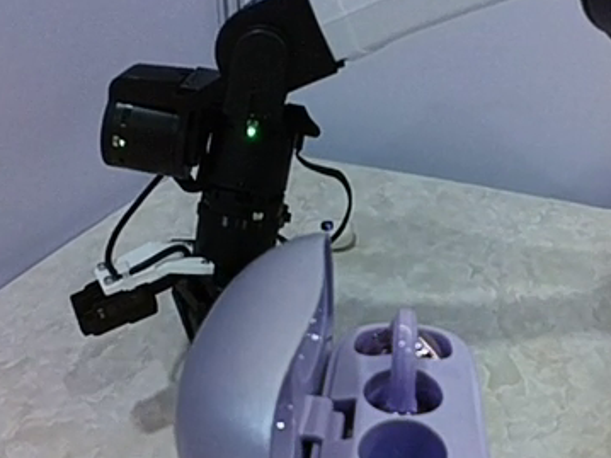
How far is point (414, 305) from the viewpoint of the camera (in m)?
0.511

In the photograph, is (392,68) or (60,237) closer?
(60,237)

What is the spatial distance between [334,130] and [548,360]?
0.535 metres

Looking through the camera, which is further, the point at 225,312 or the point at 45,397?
the point at 45,397

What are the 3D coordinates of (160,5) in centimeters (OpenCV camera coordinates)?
(-20.4, -30.0, 73.9)

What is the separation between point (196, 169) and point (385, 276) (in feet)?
0.785

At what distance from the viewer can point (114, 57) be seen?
2.273ft

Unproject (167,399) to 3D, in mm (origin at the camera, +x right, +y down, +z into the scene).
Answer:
(-109, 130, 430)

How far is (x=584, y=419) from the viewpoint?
1.209ft

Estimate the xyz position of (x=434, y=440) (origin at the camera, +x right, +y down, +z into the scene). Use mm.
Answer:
(19, 32, 82)

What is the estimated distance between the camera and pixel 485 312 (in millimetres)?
492

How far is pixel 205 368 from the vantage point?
0.246ft

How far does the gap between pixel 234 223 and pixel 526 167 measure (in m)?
0.501

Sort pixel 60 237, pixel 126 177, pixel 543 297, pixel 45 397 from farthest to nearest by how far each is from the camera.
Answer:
pixel 126 177
pixel 60 237
pixel 543 297
pixel 45 397

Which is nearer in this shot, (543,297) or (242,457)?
(242,457)

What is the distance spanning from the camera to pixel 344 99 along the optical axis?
841 mm

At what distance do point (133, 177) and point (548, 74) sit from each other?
561 mm

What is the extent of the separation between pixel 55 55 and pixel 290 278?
633 mm

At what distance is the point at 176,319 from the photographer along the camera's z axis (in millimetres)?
518

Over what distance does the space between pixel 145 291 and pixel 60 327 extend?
215 millimetres

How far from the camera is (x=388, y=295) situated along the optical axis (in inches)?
20.74

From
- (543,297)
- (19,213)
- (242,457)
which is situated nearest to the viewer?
(242,457)

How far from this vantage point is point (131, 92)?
35.7 centimetres
